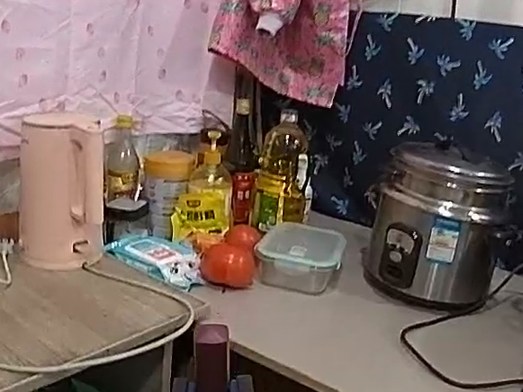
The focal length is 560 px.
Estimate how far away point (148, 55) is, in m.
1.135
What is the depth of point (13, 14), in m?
0.833
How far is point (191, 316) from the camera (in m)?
0.767
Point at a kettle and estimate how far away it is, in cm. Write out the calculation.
Location: (58, 192)
Endpoints: (61, 113), (61, 270)
Size in the image = 270 - 113 = 157 px
Actual size ≈ 25.7 cm
Depth = focal length × actual size / size in the image = 560 × 25.7 / 157 = 91.7 cm
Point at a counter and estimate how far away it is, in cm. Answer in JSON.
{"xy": [31, 332], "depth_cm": 70.7}
